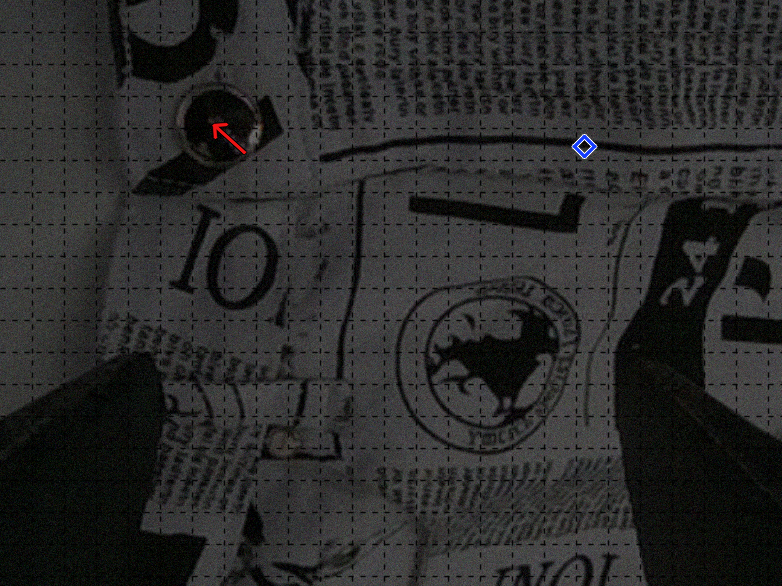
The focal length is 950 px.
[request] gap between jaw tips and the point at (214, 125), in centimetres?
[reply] 7.7 centimeters
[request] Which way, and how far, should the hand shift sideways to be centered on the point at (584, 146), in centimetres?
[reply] right by 4.2 centimeters
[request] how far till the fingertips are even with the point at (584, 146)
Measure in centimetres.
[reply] 7.7 centimeters
